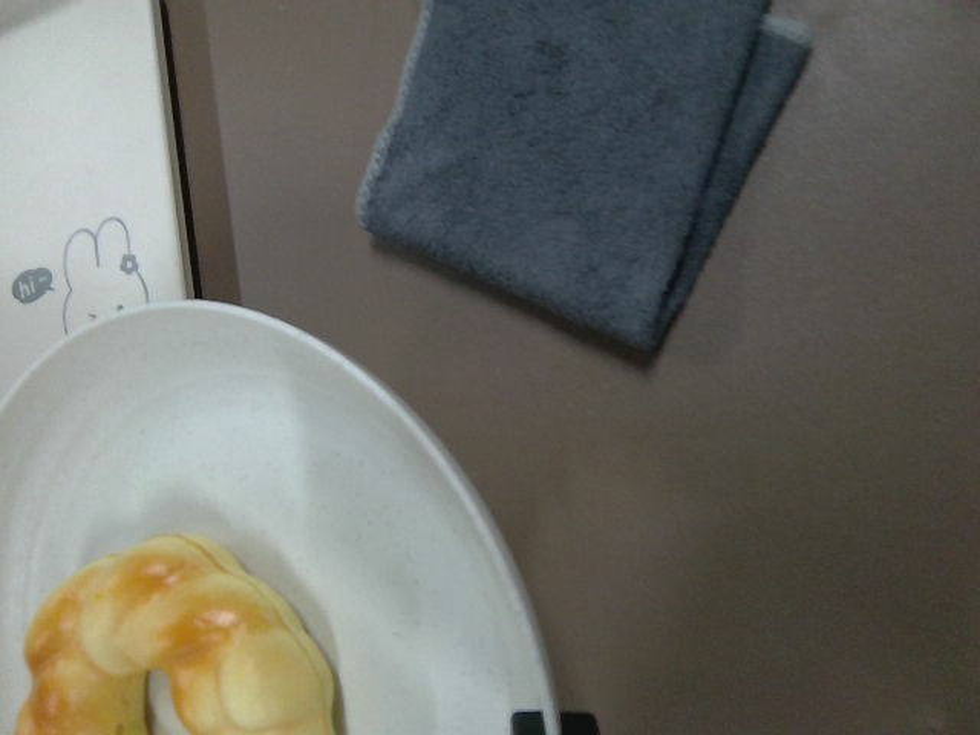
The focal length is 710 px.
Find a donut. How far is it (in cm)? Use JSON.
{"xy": [172, 605], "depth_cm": 17.9}
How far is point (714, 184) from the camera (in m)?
0.238
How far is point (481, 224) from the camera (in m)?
0.261
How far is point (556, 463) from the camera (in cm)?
26.0
